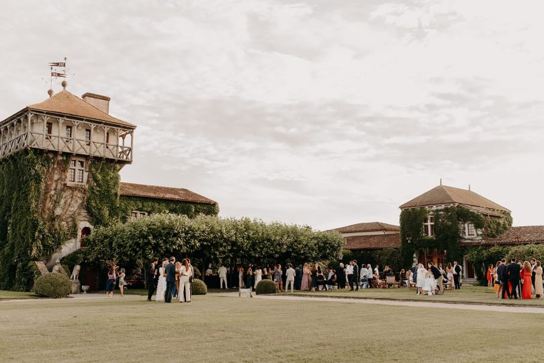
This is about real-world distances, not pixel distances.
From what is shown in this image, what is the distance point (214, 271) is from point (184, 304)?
23.5 metres

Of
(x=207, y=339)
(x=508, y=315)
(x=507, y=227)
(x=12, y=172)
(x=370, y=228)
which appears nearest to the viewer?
(x=207, y=339)

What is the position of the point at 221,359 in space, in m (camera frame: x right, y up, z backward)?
(-0.83, -2.96, -9.49)

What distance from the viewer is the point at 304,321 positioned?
14.6m

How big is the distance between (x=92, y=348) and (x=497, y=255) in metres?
40.7

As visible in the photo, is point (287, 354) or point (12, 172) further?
point (12, 172)

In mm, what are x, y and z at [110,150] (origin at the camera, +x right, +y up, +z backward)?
(-12237, 2341, -43281)

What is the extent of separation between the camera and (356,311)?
17391mm

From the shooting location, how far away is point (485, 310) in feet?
58.9

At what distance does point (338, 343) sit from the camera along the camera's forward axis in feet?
35.6

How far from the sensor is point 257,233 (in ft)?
132

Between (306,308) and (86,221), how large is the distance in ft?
89.6

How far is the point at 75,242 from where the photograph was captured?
4078cm

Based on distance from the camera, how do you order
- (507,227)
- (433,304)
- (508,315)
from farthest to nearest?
(507,227), (433,304), (508,315)

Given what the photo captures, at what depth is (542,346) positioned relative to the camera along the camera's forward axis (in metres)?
10.6

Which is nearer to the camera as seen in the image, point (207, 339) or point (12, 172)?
point (207, 339)

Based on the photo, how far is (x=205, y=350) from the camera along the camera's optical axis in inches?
405

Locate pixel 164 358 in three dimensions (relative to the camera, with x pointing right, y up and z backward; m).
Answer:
(-1.79, -2.97, -9.56)

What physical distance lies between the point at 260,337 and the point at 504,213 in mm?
47303

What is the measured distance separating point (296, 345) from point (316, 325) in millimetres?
3181

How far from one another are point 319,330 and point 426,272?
17.1m

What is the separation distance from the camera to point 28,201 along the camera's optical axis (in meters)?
38.9

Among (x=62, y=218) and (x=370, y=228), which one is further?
(x=370, y=228)
